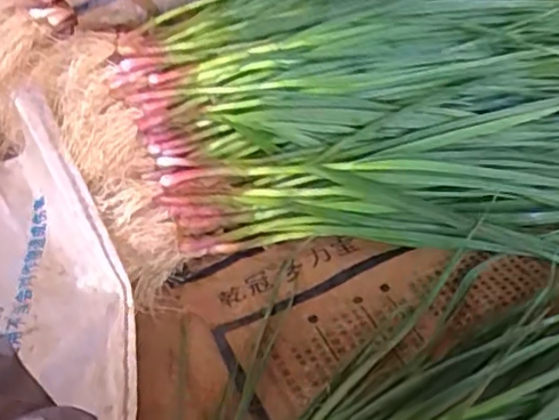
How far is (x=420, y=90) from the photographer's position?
29.75 inches

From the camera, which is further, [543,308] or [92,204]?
[92,204]

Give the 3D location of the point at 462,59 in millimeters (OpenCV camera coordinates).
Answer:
(215, -172, 782)

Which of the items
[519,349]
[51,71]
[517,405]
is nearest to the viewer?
[517,405]

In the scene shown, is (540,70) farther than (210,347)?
Yes

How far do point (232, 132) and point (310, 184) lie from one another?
130 mm

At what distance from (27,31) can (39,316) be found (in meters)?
0.386

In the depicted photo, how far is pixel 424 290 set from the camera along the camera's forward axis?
641 millimetres

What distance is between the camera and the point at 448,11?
31.28 inches

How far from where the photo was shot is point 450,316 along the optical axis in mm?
617

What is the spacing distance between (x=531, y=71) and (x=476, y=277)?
282 millimetres

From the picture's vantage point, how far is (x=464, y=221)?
644 mm

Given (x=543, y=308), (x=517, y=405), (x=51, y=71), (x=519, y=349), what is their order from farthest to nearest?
(x=51, y=71) > (x=543, y=308) > (x=519, y=349) > (x=517, y=405)

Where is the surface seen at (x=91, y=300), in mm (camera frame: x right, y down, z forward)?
(-189, 95, 693)

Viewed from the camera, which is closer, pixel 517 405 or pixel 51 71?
pixel 517 405

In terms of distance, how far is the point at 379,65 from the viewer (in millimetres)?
762

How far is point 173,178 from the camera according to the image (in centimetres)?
71.9

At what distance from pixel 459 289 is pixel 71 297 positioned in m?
0.398

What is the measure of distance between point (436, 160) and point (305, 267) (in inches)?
7.00

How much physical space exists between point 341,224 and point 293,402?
0.204 meters

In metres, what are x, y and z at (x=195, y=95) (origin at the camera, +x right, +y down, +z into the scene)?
(-0.086, -0.118, 0.739)

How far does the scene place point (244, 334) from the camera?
63.2 centimetres

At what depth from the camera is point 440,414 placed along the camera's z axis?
0.431m
